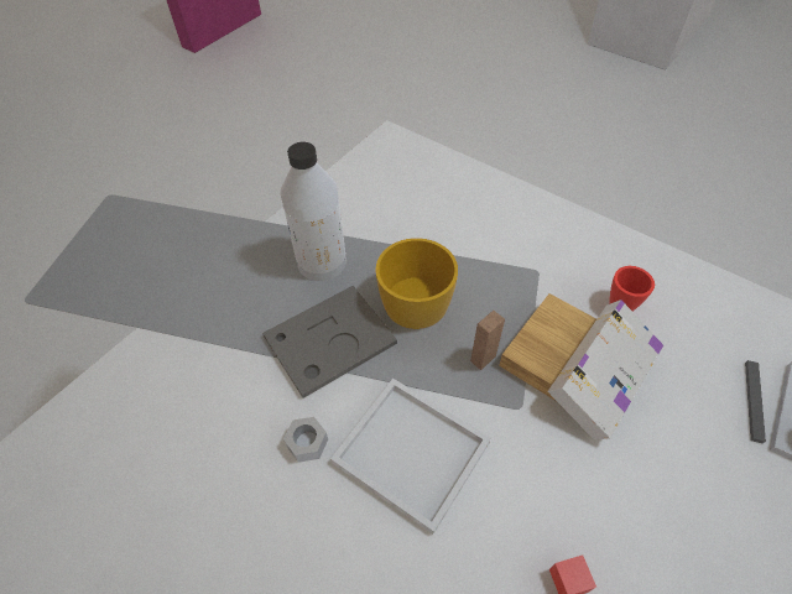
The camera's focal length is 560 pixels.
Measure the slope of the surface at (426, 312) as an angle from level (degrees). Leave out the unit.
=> 84
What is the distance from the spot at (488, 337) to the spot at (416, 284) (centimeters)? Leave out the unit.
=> 15.7
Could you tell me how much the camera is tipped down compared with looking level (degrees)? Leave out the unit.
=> 53
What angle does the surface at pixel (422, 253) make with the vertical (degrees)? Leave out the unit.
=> 5
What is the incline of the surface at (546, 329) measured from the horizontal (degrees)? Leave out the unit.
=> 0
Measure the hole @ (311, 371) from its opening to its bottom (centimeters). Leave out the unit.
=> 0.6
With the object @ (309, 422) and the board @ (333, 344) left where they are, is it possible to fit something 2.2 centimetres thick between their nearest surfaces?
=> Yes.
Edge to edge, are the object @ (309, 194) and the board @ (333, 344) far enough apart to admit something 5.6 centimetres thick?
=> No.
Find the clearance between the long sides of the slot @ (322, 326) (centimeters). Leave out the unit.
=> 1.4
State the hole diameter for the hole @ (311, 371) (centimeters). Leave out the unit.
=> 1.9
